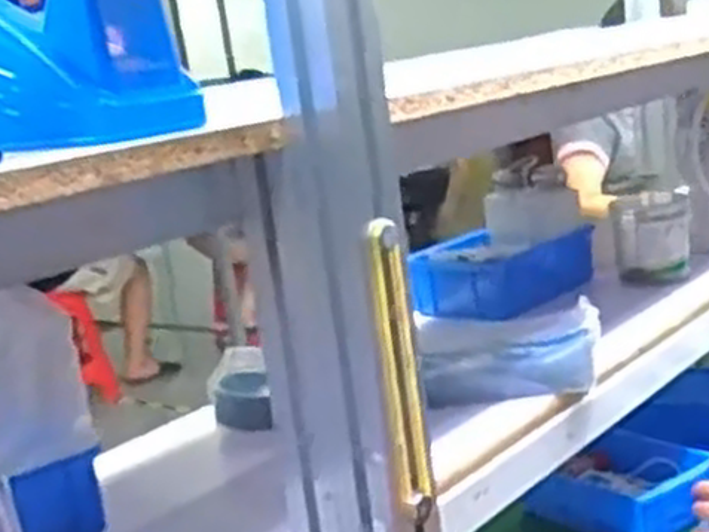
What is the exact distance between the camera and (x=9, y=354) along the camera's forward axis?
0.69m

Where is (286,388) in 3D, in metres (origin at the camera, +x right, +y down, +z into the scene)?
(-0.037, 0.068, 0.620)

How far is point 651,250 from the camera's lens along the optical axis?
1140 millimetres

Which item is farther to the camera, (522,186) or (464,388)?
(522,186)

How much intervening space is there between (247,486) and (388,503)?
0.26m

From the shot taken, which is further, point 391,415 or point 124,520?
point 124,520

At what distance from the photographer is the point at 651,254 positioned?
3.735 ft

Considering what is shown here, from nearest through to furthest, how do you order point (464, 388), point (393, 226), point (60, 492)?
point (393, 226)
point (60, 492)
point (464, 388)

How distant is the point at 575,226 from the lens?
1231 mm

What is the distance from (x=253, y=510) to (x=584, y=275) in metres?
0.53

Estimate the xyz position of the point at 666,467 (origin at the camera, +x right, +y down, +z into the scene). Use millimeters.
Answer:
(333, 215, 1147)

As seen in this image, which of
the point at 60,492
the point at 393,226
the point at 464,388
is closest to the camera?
the point at 393,226

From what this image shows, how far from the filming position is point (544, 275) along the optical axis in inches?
45.73

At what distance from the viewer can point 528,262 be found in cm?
113.9

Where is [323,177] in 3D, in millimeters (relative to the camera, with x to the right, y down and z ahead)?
(-15, -44, 565)

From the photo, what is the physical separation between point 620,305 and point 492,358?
0.37 meters

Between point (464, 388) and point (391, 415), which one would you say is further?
point (464, 388)

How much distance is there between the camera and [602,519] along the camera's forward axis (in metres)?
1.08

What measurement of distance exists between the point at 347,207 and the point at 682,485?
62.6 centimetres

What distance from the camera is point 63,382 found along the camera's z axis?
0.71m

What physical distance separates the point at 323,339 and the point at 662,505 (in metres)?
0.57

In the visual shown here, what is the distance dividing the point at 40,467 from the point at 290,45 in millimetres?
323

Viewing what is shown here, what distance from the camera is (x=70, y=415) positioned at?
2.356 ft
